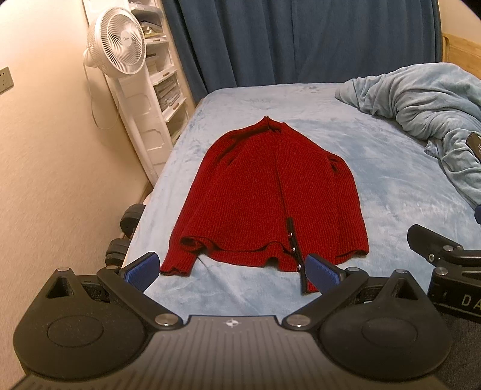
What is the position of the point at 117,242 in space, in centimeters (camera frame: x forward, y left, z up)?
(90.8, 52.4, -19.2)

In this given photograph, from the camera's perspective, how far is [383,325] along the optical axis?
48mm

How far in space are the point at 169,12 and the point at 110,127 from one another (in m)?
0.882

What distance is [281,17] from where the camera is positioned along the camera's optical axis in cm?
106.3

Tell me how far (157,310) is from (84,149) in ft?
3.495

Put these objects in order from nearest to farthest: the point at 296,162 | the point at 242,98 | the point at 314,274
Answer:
the point at 314,274, the point at 296,162, the point at 242,98

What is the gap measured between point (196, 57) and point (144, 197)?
1021 millimetres

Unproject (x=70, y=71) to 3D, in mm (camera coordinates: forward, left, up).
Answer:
(685, 745, 584)

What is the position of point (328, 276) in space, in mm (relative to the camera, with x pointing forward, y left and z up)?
(105, -50, -40)

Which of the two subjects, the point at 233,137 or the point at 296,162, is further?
the point at 233,137

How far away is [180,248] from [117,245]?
0.607 meters

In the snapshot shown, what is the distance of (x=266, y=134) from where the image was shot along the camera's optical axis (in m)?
0.762

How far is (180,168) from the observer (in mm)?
754

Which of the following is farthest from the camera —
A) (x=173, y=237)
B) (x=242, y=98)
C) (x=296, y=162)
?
(x=242, y=98)

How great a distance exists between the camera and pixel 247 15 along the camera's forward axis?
3.467 feet

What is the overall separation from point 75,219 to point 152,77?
84.1 cm

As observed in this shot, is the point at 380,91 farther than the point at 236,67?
No

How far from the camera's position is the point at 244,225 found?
0.478 m

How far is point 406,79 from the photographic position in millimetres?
593

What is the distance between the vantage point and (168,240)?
51.8 cm

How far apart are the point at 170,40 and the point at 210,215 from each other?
138.9 centimetres

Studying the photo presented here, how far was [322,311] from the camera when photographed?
63mm

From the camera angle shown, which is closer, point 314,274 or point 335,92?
point 314,274
